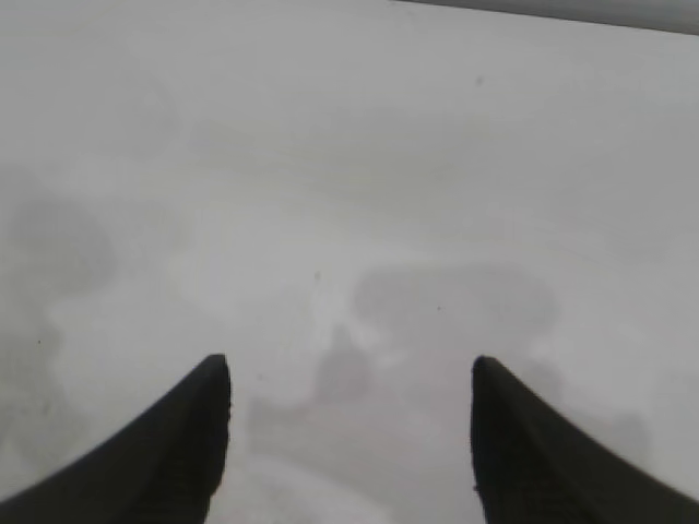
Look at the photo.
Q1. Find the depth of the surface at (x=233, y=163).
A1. 31.7 centimetres

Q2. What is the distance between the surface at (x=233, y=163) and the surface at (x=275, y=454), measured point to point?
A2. 15.8 centimetres

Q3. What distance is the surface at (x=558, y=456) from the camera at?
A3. 8.2 centimetres

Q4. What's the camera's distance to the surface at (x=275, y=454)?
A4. 27.6 centimetres

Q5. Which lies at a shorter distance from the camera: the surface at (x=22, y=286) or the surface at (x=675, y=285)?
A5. The surface at (x=675, y=285)

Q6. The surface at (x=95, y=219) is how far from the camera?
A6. 32.5 centimetres

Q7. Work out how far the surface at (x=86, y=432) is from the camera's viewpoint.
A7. 29.5 centimetres

